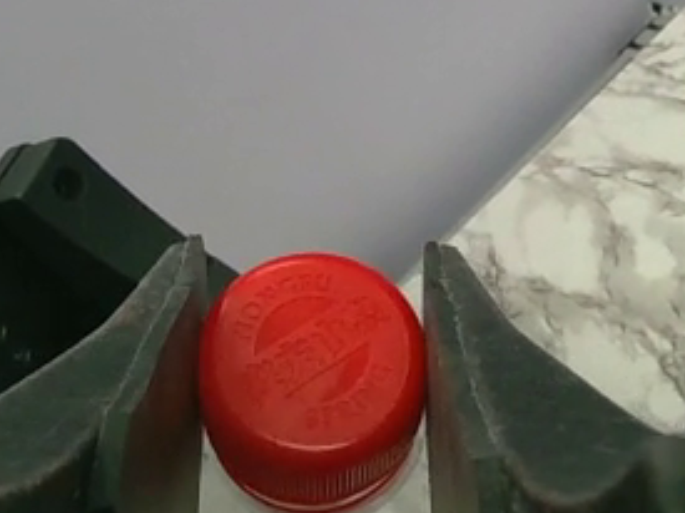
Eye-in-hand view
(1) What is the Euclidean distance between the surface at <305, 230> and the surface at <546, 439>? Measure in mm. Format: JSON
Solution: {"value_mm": 730}
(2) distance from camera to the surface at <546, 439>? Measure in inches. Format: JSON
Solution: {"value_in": 3.1}
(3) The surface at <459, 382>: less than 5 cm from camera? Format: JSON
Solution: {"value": false}
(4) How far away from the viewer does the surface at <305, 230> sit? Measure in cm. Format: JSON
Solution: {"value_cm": 80.6}
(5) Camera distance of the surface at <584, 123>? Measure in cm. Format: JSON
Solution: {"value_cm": 87.5}
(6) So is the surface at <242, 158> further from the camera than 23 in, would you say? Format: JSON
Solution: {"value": true}
